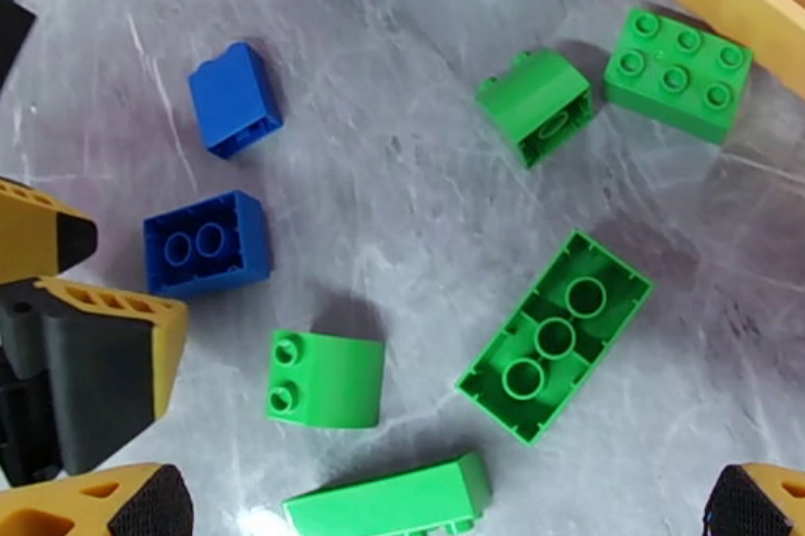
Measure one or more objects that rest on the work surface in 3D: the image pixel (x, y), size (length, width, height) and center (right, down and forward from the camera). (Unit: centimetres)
- green toy brick: [529, 372]; [6.5, 3.2, 2.2]; [5.0, 2.4, 21.3] cm
- green toy brick: [314, 380]; [3.1, 3.1, 3.3]; [-2.6, 4.0, 22.9] cm
- green toy brick: [543, 100]; [3.4, 2.8, 3.2]; [4.7, -5.5, 22.0] cm
- green toy brick: [680, 75]; [4.7, 3.6, 2.2]; [9.6, -6.4, 21.0] cm

